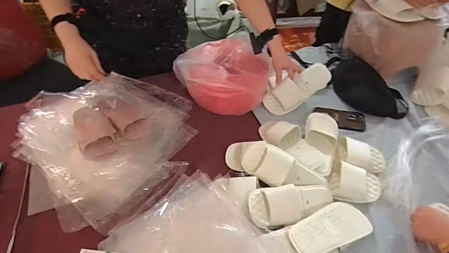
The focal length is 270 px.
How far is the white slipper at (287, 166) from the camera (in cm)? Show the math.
Opposite edges: (255, 143), (324, 185)
True span across the view ≈ 21.6 cm
Span in pixels = √((324 - 255)² + (185 - 143)²) = 81 px
Depth = focal length · true span / span in pixels = 270 · 21.6 / 81 = 72.0 cm
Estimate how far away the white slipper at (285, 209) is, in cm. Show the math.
Opposite edges: (248, 210), (332, 199)
True span across the view ≈ 21.2 cm
Span in pixels = √((332 - 248)² + (210 - 199)²) = 85 px
Depth = focal length · true span / span in pixels = 270 · 21.2 / 85 = 67.3 cm
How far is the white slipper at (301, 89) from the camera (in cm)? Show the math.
Opposite edges: (264, 106), (323, 64)
True span across the view ≈ 24.7 cm
Span in pixels = √((323 - 264)² + (106 - 64)²) = 72 px
Depth = focal length · true span / span in pixels = 270 · 24.7 / 72 = 92.6 cm
